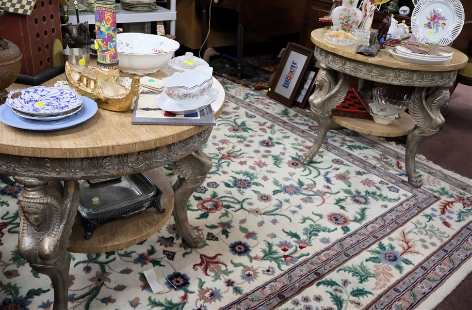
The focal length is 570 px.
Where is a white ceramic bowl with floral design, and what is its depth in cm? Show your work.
Position in the image: (144, 52)
Opposite edges: (118, 53), (179, 46)
Size in the image = sqrt((179 - 118)**2 + (53 - 46)**2) = 61 px
Physical size ~ 20.5 cm
Depth = focal length * physical size / size in the image = 570 * 20.5 / 61 = 191.6 cm
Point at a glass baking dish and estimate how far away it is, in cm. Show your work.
Position in the image: (113, 195)
Opposite edges: (79, 204), (155, 185)
Size in the image = sqrt((155 - 79)**2 + (204 - 185)**2) = 78 px
Physical size ~ 25.5 cm
Depth = focal length * physical size / size in the image = 570 * 25.5 / 78 = 186.3 cm
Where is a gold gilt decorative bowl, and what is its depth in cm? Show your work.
Position in the image: (102, 87)
Opposite edges: (65, 72), (133, 100)
Size in the image = sqrt((133 - 65)**2 + (100 - 72)**2) = 74 px
Physical size ~ 20.7 cm
Depth = focal length * physical size / size in the image = 570 * 20.7 / 74 = 159.4 cm
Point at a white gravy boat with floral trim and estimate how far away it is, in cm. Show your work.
Position in the image: (189, 85)
Opposite edges: (167, 95), (212, 74)
Size in the image = sqrt((212 - 167)**2 + (95 - 74)**2) = 50 px
Physical size ~ 13.6 cm
Depth = focal length * physical size / size in the image = 570 * 13.6 / 50 = 155.0 cm
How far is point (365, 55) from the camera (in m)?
2.214
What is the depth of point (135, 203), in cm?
177.7
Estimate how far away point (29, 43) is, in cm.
170.5
